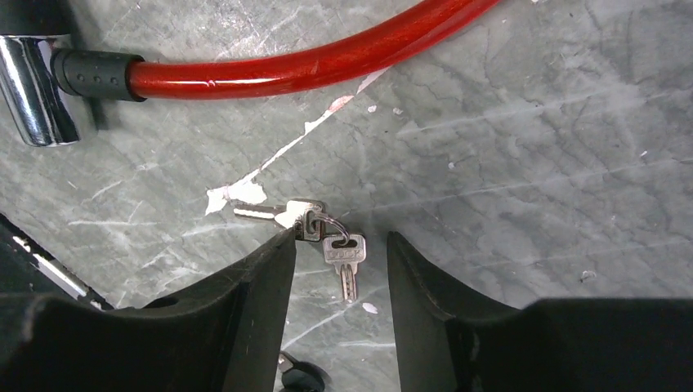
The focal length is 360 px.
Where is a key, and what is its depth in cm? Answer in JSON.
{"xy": [345, 256], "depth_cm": 15.6}
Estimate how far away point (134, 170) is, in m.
0.160
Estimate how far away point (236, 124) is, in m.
0.141
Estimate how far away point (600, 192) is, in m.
0.128
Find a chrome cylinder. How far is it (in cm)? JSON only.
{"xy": [51, 113], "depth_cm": 13.0}
